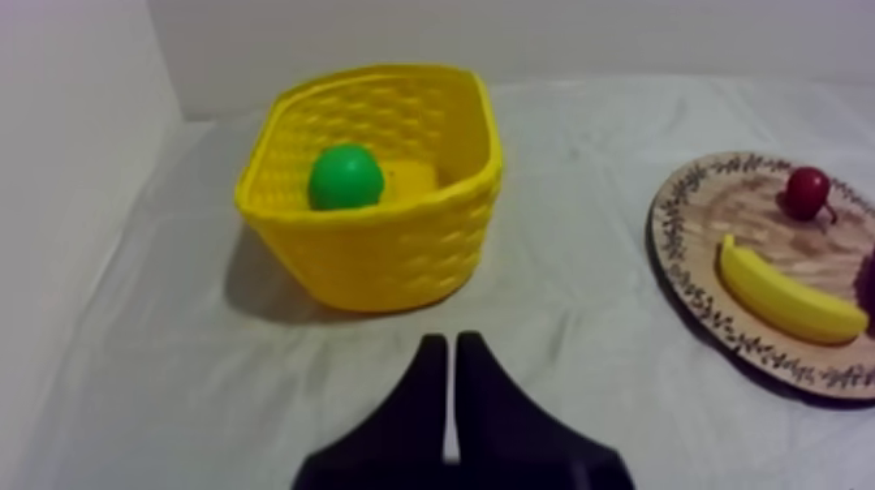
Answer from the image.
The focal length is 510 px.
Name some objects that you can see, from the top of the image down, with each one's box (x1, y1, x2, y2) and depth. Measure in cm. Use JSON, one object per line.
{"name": "yellow basket", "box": [236, 65, 501, 311], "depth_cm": 32.9}
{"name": "green ball", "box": [309, 145, 384, 210], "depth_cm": 44.1}
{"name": "round decorated plate", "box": [647, 152, 875, 400], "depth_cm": 45.4}
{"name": "yellow block", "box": [380, 162, 438, 203], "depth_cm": 51.4}
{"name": "red toy cherry", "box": [783, 167, 837, 223], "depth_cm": 39.8}
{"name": "yellow toy banana", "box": [719, 235, 868, 344], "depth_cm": 31.1}

